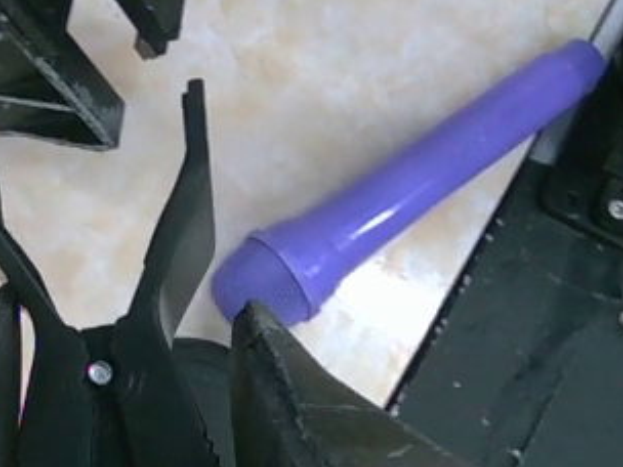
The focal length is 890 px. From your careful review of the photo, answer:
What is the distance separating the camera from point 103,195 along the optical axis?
447 mm

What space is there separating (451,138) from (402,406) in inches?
5.19

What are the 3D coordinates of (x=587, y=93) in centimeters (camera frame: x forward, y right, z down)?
(49.4, 13.8, -7.3)

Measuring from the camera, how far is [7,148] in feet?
1.45

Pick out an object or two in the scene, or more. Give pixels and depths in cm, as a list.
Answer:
- black forked clip (101, 422): 12.5 cm

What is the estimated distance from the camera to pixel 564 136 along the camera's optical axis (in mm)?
497

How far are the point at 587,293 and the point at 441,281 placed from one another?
7.0 cm

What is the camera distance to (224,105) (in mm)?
470

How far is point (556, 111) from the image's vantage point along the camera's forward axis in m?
0.48

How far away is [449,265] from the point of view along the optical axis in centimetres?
47.0

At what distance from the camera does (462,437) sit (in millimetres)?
447

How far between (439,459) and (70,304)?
1.203 ft

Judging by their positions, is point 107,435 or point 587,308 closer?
point 107,435

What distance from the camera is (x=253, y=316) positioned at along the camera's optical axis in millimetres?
135

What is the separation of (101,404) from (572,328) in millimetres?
375

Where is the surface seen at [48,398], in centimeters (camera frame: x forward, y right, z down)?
(12.5, -3.8, 2.4)

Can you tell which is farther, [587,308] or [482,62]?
[482,62]

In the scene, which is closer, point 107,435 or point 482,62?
point 107,435
